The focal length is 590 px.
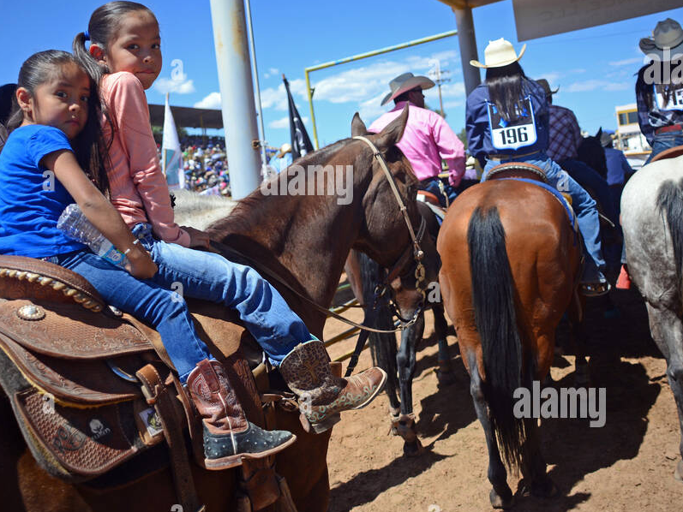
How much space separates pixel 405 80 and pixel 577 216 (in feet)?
9.02

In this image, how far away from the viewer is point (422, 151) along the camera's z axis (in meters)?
5.73

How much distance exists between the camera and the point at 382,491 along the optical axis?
4.51 metres

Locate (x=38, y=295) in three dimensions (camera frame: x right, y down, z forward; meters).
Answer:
(-1.03, 0.13, 1.94)

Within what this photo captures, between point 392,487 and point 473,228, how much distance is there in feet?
6.75

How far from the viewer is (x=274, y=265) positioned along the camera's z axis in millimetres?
2679

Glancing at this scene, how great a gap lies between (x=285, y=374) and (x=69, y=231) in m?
0.97

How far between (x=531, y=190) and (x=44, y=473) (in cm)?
357

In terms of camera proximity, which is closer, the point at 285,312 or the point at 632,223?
the point at 285,312

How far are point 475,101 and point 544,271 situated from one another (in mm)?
1857

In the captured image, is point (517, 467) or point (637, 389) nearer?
point (517, 467)

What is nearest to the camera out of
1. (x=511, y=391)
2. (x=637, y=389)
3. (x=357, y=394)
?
(x=357, y=394)

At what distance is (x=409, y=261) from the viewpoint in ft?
10.7

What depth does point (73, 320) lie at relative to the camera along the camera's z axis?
6.35 feet

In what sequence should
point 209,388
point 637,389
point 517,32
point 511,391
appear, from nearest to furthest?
point 209,388 → point 511,391 → point 637,389 → point 517,32

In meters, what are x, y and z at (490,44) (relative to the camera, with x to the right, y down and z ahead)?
(1.41, -2.01, 5.53)

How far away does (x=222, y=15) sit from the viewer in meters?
5.01

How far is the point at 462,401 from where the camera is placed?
5815mm

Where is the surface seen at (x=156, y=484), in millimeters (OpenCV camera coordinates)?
(-617, 756, 1958)

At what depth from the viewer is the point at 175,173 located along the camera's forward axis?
8.25 m

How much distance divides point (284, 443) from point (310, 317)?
726 mm

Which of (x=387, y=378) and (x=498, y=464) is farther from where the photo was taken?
(x=387, y=378)

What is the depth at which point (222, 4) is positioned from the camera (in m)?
5.00
